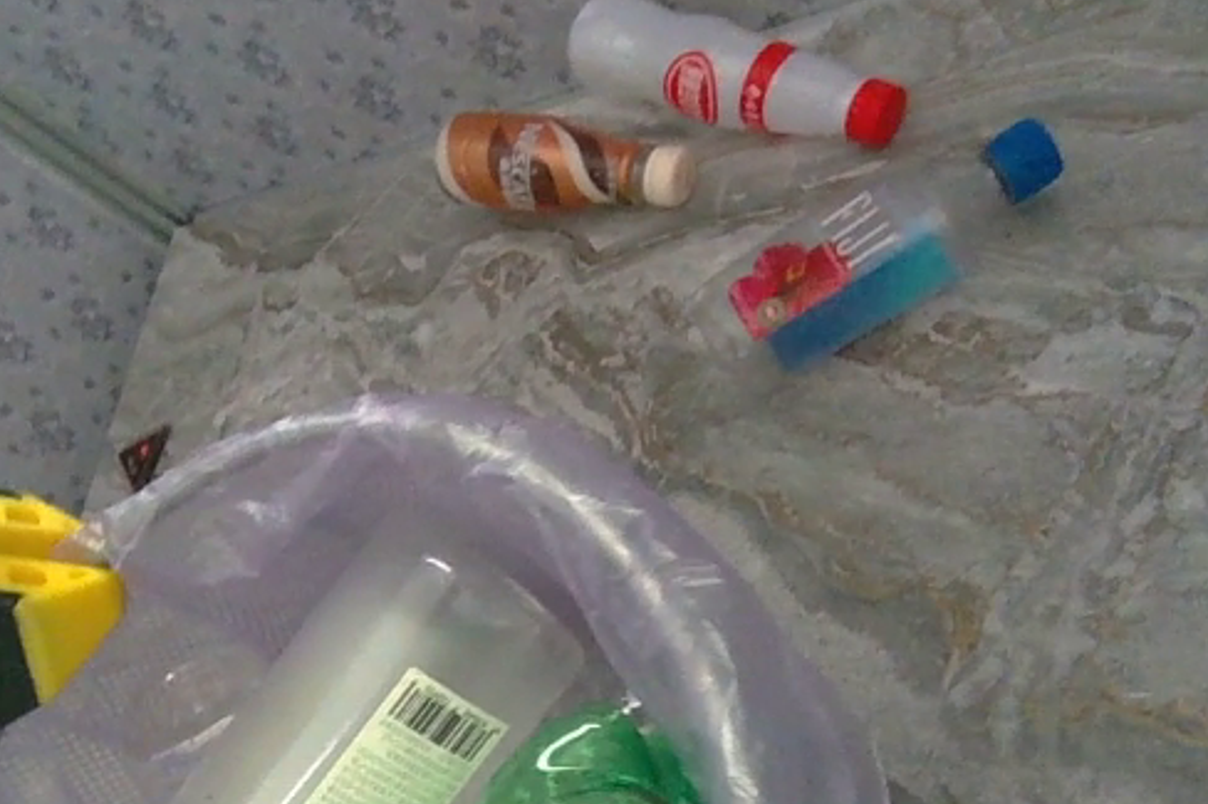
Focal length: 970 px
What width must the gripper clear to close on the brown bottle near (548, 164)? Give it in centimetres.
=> approx. 5.1 centimetres
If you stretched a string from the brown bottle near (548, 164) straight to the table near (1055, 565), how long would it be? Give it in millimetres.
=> approx. 353 millimetres
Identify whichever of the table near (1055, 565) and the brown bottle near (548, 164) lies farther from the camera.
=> the brown bottle
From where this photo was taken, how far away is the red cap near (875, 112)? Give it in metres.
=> approx. 0.478 metres
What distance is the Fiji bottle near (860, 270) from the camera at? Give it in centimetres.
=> approx. 42.6 centimetres
